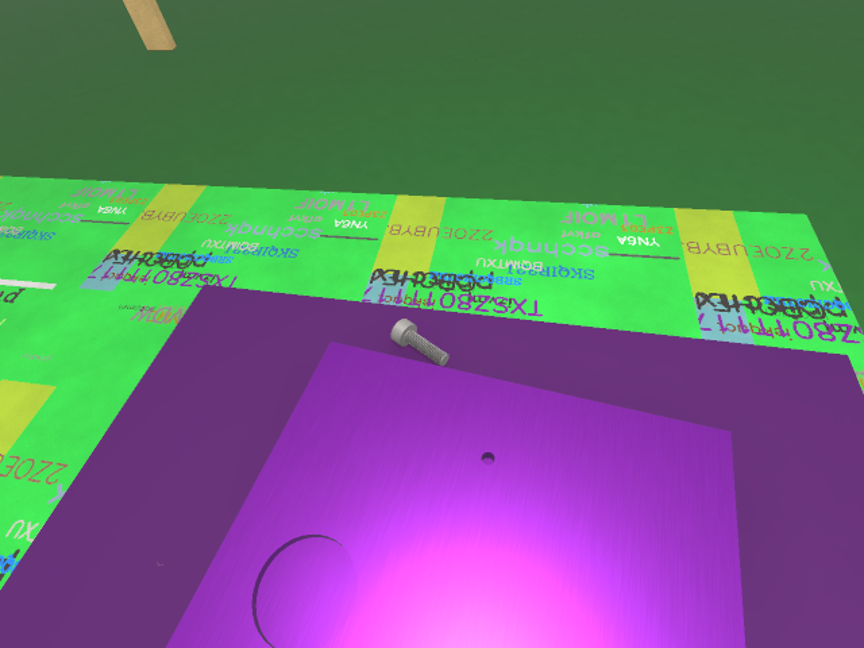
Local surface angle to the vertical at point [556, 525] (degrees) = 90
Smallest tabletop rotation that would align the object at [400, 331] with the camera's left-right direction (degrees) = 41
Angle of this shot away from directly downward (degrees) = 39
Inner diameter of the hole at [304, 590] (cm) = 4.1
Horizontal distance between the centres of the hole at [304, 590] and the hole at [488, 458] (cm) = 9.1
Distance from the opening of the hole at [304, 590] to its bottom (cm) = 0.5
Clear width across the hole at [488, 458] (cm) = 0.6
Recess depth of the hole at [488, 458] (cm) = 0.7
